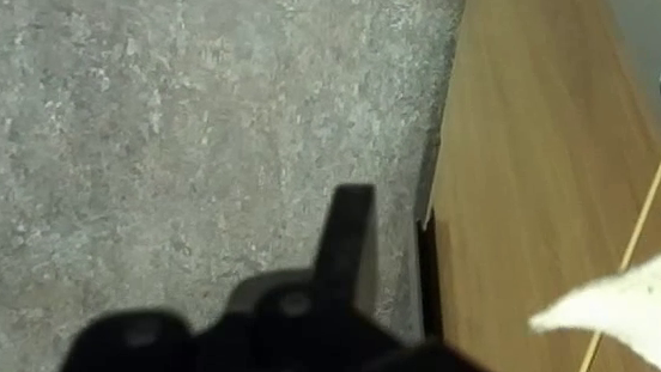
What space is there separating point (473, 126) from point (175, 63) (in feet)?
1.476

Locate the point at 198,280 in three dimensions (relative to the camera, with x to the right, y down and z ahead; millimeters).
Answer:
(-199, 142, 1410)

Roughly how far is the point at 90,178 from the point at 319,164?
0.320 metres

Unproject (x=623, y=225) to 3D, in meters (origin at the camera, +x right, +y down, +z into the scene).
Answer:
(0.148, 0.020, 0.435)

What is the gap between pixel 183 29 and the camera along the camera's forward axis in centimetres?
112.7

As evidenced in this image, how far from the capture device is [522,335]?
609mm

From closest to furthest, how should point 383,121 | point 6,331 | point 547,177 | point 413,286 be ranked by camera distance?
point 547,177 < point 413,286 < point 383,121 < point 6,331

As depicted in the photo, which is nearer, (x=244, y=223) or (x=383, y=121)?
(x=383, y=121)

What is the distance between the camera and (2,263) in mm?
1401

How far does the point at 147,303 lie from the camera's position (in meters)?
1.449

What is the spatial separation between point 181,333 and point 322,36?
3.383ft

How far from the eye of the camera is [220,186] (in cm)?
128.9

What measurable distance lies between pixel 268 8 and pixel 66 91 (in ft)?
0.982

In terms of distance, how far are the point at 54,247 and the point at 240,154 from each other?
1.088 ft

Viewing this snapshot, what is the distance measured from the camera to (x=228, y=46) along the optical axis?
3.738 ft

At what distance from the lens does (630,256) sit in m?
0.422

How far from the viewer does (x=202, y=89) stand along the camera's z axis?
46.64 inches

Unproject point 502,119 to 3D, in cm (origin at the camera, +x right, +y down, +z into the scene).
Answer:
(15.1, -5.9, 76.2)

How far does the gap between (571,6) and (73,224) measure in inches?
37.54

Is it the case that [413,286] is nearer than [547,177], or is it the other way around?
[547,177]

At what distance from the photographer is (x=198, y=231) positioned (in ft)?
4.421

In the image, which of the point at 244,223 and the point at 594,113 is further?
the point at 244,223

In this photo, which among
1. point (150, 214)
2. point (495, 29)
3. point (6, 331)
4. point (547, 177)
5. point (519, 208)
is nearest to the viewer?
point (547, 177)
